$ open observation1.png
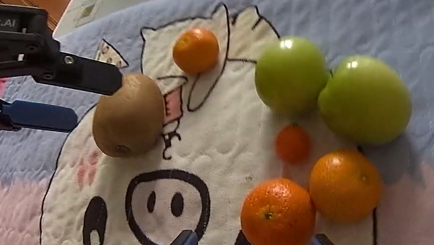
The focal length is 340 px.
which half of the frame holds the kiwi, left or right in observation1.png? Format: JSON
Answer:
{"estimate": "left"}
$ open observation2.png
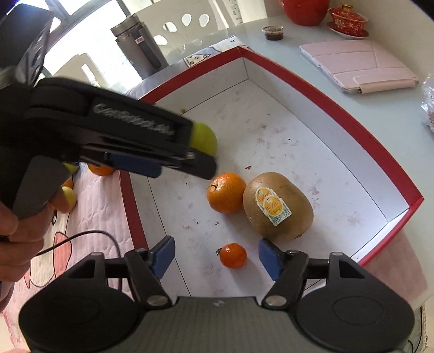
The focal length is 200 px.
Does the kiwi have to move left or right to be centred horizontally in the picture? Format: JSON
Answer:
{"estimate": "left"}
